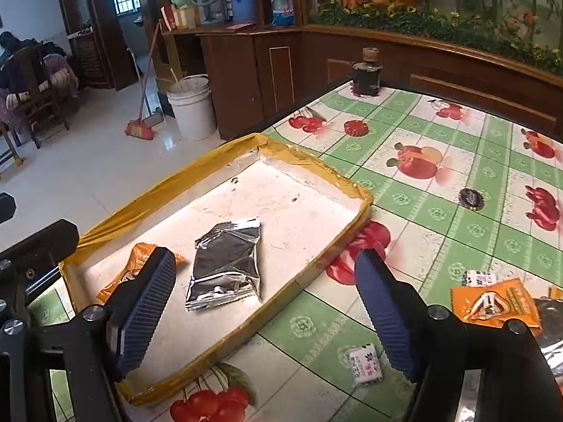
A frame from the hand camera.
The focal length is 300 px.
Scanning this image right to left, as in Arabic, would you reach the orange bag at pixel (x=491, y=305) before or after the centre?
Answer:
before
In which direction, right or left, would the orange bag at pixel (x=491, y=305) travel across the frame if it were brought toward the middle?
Answer:
left
Which way does the white plastic bucket at pixel (x=188, y=96) travel if it's shoved inward, toward the photo's middle, left or right?
Answer:
right
Compared with panning left, does panning the camera right carry less or more chance of the white plastic bucket at pixel (x=188, y=96) blocking the middle of the view?
Answer:
less
